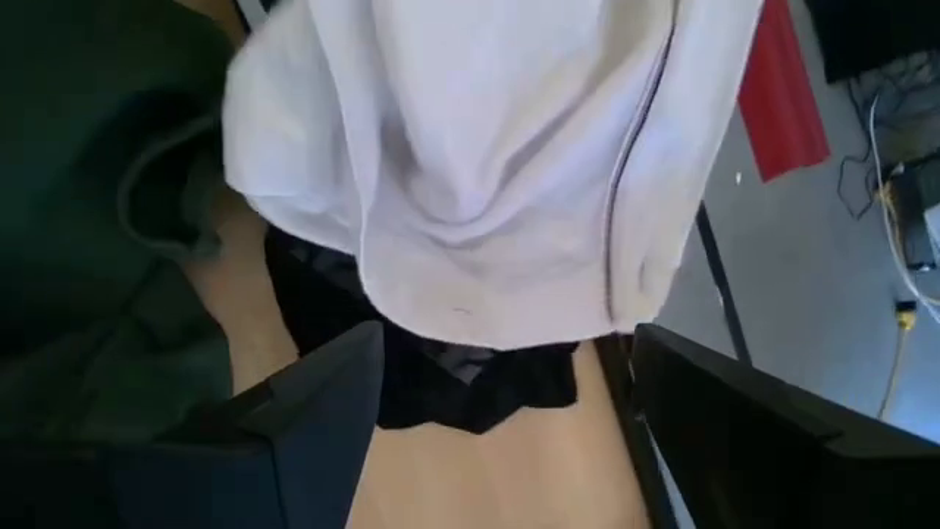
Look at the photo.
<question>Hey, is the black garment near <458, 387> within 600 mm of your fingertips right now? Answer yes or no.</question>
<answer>yes</answer>
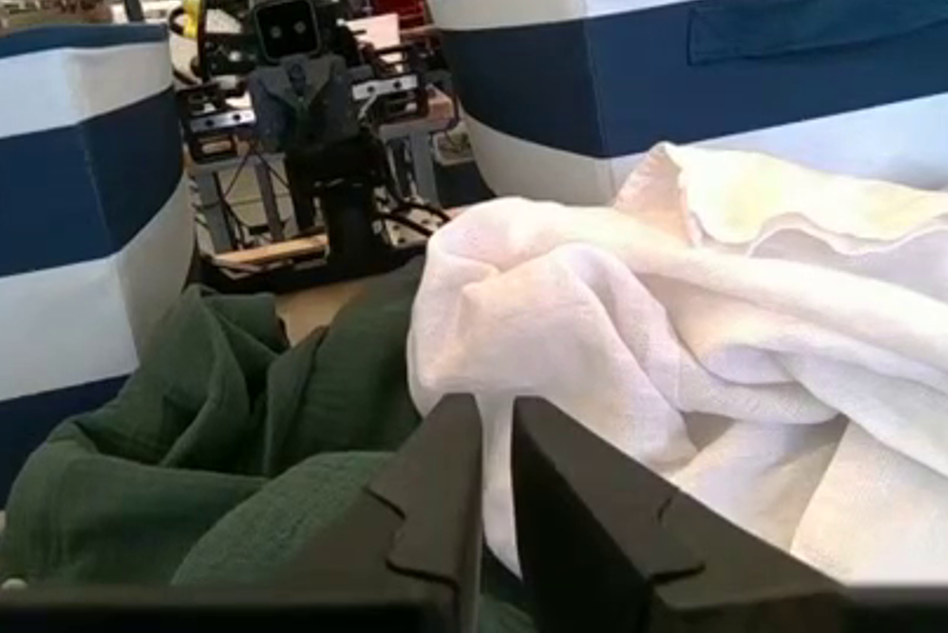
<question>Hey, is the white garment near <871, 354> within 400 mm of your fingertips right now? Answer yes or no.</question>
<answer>yes</answer>
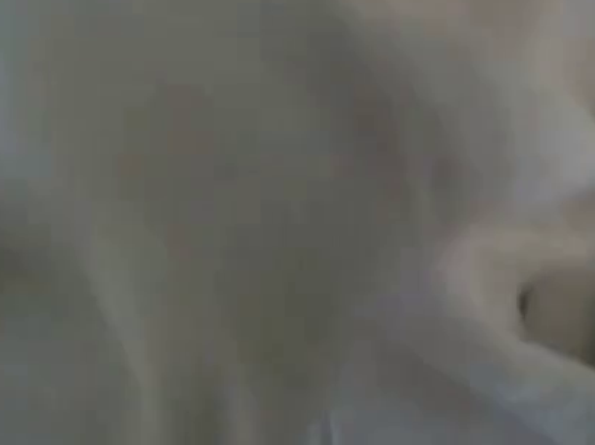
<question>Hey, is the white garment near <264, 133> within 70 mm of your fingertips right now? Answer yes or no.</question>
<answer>yes</answer>
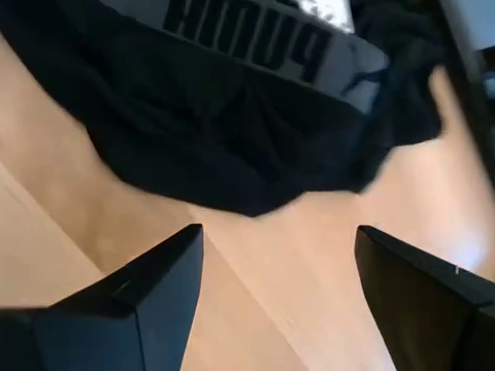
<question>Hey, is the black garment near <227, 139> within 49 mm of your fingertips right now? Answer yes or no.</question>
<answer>no</answer>
